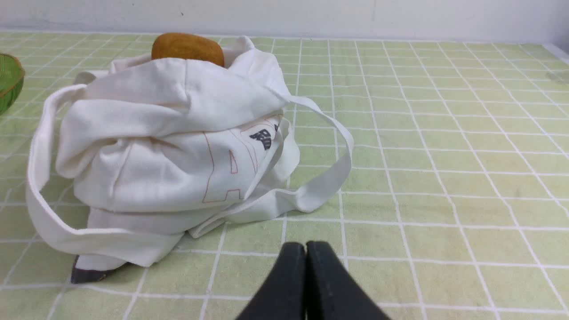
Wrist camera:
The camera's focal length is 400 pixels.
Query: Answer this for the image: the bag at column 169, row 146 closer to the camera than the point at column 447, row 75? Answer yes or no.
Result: Yes.
